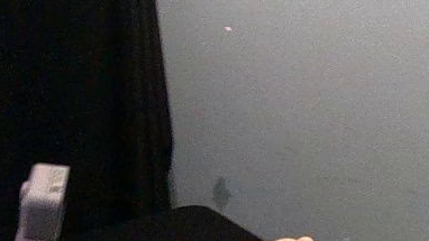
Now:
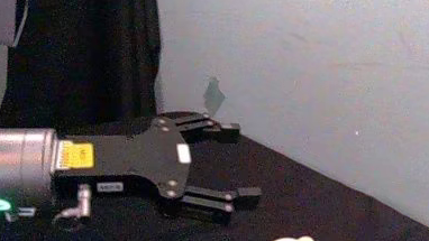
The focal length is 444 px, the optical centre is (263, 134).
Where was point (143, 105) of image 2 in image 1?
[157, 199]
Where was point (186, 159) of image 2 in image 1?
out of view
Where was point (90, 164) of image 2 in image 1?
out of view
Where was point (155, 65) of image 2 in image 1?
[168, 162]
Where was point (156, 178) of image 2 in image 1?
out of view
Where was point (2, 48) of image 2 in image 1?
[47, 235]
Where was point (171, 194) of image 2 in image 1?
out of view
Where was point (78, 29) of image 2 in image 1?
[99, 135]
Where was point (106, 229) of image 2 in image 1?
out of view
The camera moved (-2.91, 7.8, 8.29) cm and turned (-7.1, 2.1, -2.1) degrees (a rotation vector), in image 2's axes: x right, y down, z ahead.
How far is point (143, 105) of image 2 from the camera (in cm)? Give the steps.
Same point in image 1: (157, 199)
Lens distortion: small
With the camera's turn undone = (157, 199) rotated by (7.1, -2.1, 2.1) degrees = (139, 140)
Disparity in y = 140 - 105 = 35 px
Pixels from centre = 140 - 134 = 6 px
Depth = (focal length * move down - pixels from centre * move ahead) / disparity = (444 * 7.8 - 6 * 8.29) / 35 = (3463.2 - 49.74) / 35 = 3413.46 / 35 = 97.5 cm
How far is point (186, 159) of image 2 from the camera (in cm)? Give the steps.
Same point in image 1: out of view, so can't triangulate
Depth by eye ~ 34.1 cm
